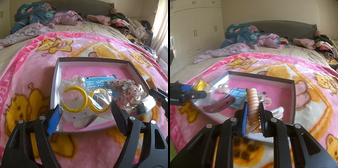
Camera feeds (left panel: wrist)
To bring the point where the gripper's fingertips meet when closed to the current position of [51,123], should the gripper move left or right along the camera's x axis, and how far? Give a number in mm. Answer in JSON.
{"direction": "left", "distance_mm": 38}

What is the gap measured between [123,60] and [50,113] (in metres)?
0.33

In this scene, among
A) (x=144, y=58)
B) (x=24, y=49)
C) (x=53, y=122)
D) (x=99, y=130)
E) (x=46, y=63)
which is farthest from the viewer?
(x=144, y=58)

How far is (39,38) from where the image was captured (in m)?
0.39

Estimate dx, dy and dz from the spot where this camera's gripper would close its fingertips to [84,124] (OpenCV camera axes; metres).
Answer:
(-0.003, 0.053, 0.025)

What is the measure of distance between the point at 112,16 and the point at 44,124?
198.3cm

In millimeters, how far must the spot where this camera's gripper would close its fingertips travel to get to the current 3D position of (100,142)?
106

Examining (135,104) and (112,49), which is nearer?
(135,104)

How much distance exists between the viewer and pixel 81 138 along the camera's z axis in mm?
145

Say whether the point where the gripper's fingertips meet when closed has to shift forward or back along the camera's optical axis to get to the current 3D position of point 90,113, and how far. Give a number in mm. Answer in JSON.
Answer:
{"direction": "back", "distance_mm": 20}

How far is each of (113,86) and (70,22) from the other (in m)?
1.04

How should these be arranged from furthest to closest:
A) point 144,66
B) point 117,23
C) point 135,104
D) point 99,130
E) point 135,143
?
point 117,23 → point 144,66 → point 135,104 → point 99,130 → point 135,143

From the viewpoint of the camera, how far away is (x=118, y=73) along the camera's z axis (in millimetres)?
294

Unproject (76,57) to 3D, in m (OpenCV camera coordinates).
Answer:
(-0.028, -0.093, 0.266)

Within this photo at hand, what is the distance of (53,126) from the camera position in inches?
2.84

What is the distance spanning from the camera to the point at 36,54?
315 millimetres

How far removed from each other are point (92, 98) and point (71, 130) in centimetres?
9.7

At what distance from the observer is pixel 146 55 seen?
1.627 feet

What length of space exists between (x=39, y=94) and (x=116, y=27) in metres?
1.69

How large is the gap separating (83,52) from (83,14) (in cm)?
165.4

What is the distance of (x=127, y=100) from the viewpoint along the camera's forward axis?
192 mm

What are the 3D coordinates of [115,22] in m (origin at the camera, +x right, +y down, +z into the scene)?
(0.610, -1.210, 1.144)

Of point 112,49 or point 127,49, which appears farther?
point 127,49

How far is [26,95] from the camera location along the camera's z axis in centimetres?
18.4

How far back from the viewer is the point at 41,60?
11.24 inches

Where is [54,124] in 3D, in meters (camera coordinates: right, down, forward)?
(-0.032, 0.044, 0.075)

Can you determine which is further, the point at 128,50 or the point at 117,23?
the point at 117,23
